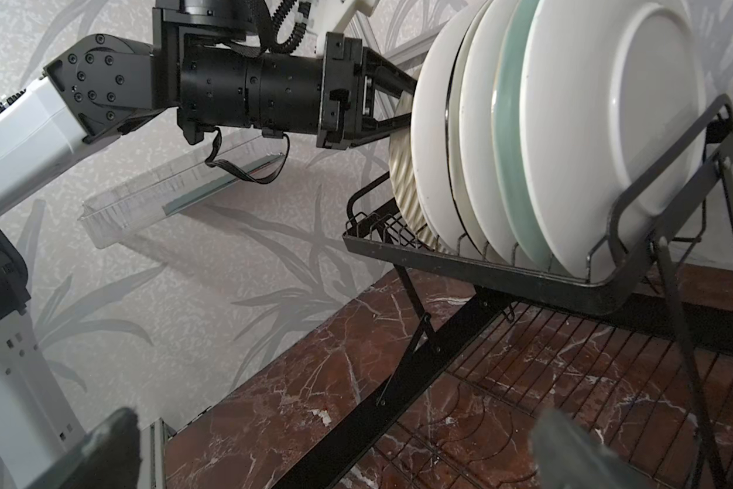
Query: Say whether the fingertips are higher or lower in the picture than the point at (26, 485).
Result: Higher.
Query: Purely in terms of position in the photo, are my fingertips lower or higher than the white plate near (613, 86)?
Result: Lower.
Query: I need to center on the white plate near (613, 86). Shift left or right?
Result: Right.
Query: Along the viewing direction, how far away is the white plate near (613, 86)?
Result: 20.4 cm.
